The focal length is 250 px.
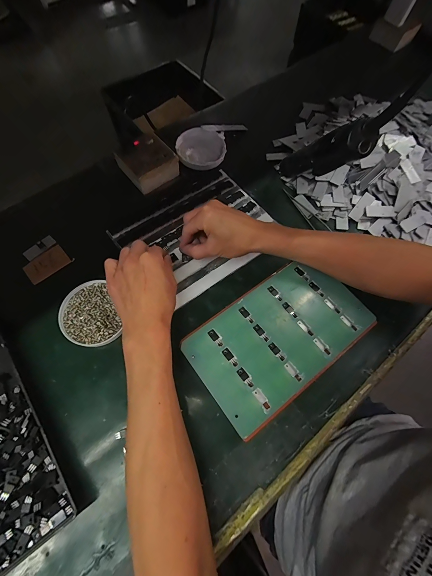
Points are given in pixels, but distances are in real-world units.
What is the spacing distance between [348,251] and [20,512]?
0.49 metres

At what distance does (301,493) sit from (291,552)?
0.09 meters

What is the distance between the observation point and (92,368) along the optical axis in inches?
14.02

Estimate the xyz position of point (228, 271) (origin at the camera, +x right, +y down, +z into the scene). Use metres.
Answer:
(0.020, -0.026, 0.412)

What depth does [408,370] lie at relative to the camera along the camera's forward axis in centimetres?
124.2

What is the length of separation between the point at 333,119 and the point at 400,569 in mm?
714

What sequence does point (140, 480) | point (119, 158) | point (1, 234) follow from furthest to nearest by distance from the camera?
point (1, 234)
point (119, 158)
point (140, 480)

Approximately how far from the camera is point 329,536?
1.065 feet

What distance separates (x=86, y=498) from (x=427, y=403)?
4.877 feet

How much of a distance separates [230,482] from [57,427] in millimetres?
224

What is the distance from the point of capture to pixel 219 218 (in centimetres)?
33.9

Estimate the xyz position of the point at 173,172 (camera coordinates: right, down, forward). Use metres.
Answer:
(-0.082, -0.220, 0.484)

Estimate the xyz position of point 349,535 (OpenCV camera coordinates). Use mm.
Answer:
(161, 298, 305)

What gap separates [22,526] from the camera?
274mm

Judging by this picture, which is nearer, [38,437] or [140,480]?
[140,480]

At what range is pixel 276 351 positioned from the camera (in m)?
0.34

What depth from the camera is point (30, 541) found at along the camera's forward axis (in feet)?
0.89

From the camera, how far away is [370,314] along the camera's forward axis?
1.201 feet

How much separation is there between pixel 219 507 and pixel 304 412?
15.1 centimetres

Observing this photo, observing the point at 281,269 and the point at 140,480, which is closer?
the point at 140,480

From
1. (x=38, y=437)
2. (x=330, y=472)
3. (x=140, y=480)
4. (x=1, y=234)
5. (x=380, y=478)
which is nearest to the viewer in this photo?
(x=140, y=480)

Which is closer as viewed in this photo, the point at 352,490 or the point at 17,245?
the point at 352,490

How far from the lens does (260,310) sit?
36.4 centimetres
